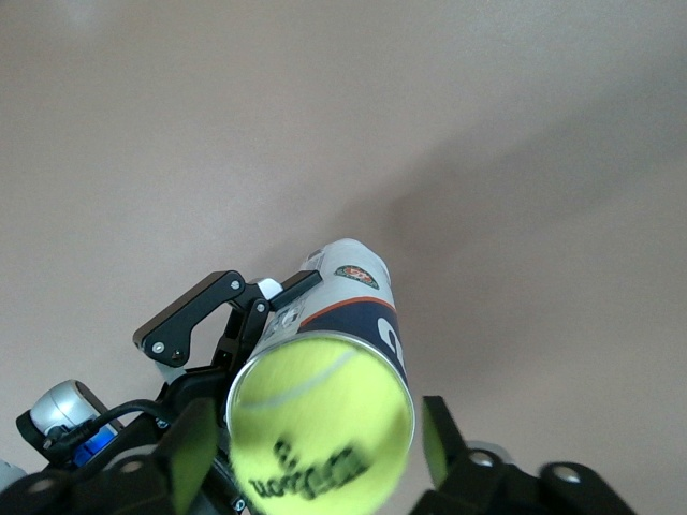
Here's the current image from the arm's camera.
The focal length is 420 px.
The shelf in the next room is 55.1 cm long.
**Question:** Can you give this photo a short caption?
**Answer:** Robot hardware against a plain ceiling-like surface

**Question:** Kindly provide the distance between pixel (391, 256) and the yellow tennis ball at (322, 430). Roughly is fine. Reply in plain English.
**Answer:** The Euclidean distance from pixel (391, 256) to the yellow tennis ball at (322, 430) measures 12 inches.

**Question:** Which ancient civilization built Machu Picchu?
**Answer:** The Inca civilization built Machu Picchu in the 15th century.

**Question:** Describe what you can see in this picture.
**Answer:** A black robotic gripper with a silver motor-like cylinder and a cable is next to an open-ended white and navy can with a yellow-green ball showing at its end, all against a plain beige-grey surface.

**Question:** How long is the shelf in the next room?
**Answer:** 55.1 cm

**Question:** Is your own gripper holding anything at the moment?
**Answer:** No, nothing is plainly held between my gripper's fingers; the can in view appears to be held by another black gripper.

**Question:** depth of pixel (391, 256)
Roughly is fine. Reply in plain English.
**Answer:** Pixel (391, 256) sits 17 inches from the camera.

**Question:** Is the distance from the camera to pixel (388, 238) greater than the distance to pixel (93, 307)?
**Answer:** no

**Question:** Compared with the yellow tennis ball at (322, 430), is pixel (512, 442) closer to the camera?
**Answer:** no

